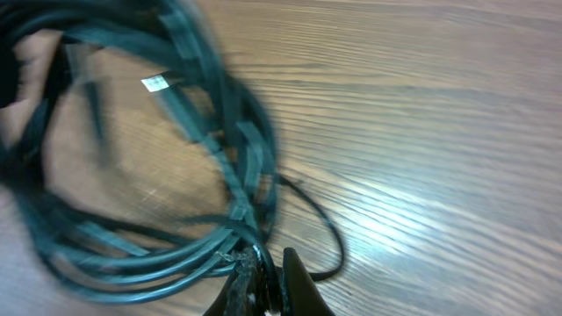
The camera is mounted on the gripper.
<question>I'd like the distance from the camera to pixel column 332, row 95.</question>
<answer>Maybe 31.1 centimetres.</answer>
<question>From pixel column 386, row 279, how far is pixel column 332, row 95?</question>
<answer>18.8 centimetres</answer>
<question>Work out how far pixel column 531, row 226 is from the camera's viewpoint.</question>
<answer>22.5 centimetres.</answer>
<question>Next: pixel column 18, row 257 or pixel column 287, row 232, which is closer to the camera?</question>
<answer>Pixel column 287, row 232 is the nearer one.</answer>
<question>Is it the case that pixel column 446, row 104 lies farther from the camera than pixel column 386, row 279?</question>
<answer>yes</answer>
